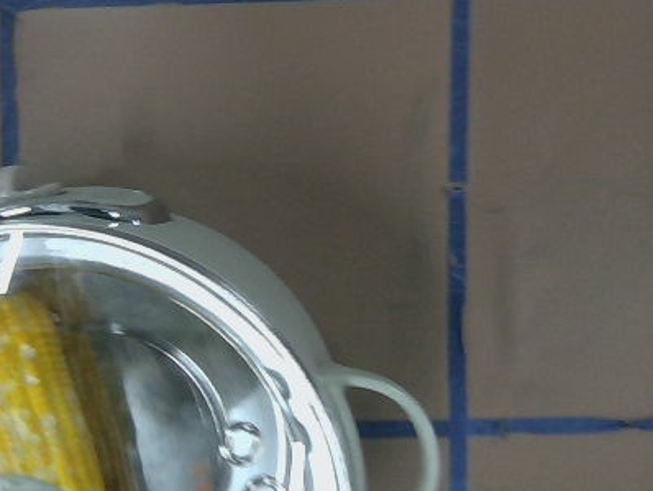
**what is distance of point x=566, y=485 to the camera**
43.0cm.

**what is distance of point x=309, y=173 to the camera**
41.1cm.

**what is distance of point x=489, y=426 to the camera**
42.5cm.

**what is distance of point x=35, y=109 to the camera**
40.1cm.

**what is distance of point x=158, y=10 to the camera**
40.1cm.

